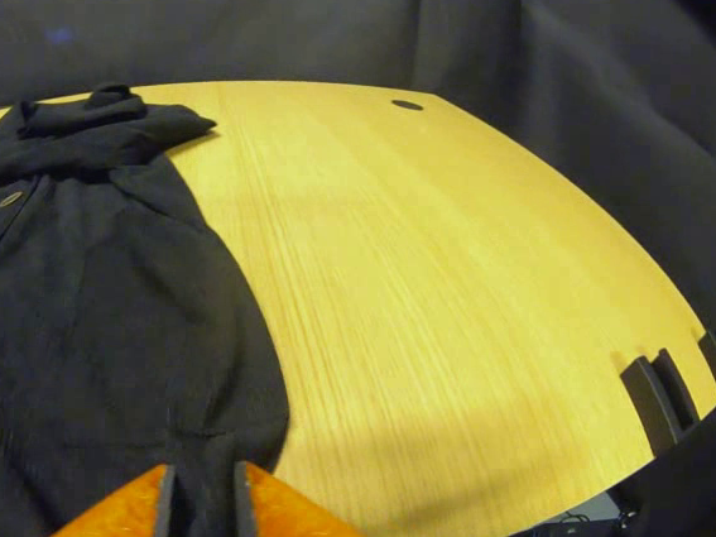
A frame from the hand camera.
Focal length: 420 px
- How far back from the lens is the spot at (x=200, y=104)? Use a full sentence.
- The spot at (x=200, y=104) sits 57.9 centimeters from the camera.
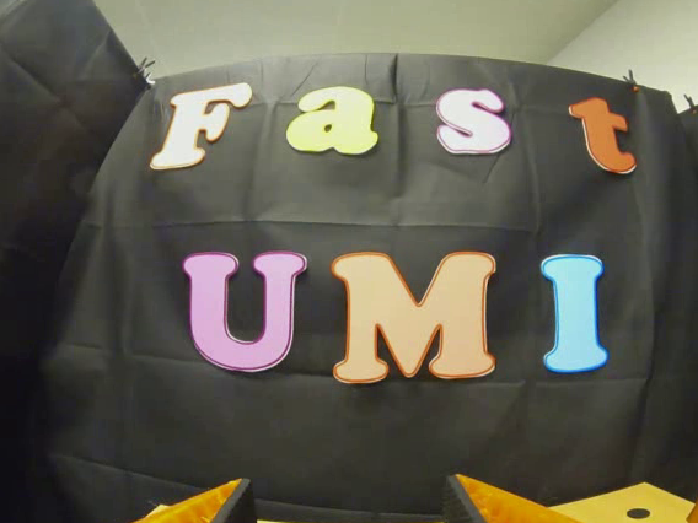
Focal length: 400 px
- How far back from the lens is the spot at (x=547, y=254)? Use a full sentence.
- The spot at (x=547, y=254) sits 73.6 centimeters from the camera.
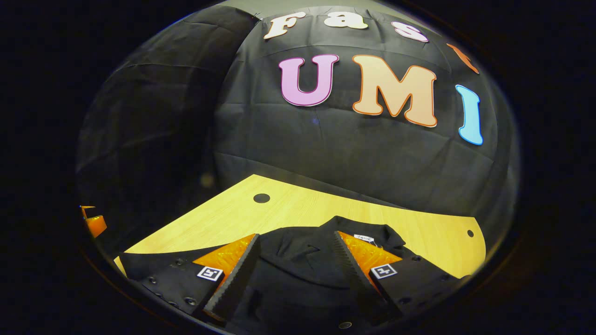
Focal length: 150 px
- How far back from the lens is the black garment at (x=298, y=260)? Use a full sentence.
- The black garment at (x=298, y=260) sits 27.5 centimeters from the camera.
